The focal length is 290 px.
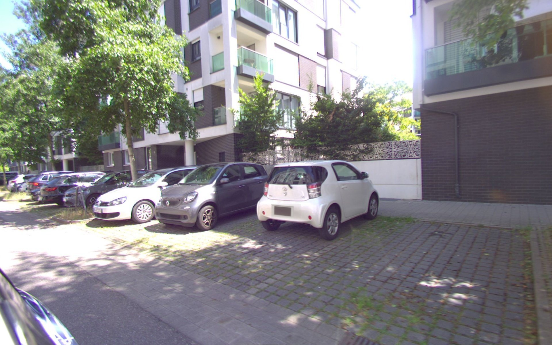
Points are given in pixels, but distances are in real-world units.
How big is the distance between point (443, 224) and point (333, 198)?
8.39ft

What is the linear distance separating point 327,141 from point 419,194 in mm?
3892

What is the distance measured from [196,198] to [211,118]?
34.3ft

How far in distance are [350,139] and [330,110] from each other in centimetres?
141

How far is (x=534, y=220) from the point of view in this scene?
5728mm

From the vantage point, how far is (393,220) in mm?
6480

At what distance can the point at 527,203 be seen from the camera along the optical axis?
7.63 meters

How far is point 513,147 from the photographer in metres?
7.76

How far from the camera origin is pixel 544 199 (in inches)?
291

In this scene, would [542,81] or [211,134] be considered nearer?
[542,81]

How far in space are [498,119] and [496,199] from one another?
218 cm

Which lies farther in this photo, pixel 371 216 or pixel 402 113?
pixel 402 113

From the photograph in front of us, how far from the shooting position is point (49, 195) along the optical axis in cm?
1223

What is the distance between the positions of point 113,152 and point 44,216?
16543mm

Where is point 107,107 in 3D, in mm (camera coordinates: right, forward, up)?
(-6304, 11029, 2390)

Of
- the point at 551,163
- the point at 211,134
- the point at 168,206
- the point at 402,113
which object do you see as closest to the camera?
the point at 168,206

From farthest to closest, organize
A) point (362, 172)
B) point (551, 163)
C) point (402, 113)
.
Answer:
1. point (402, 113)
2. point (551, 163)
3. point (362, 172)

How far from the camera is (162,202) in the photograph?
682 centimetres

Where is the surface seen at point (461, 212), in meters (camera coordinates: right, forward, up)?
(4.60, 6.95, -0.97)

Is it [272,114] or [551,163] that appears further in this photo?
[272,114]

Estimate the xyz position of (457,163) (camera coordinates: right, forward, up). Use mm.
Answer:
(5529, 8547, 238)

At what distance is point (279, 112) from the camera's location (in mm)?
14248

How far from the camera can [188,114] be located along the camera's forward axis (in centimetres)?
1026
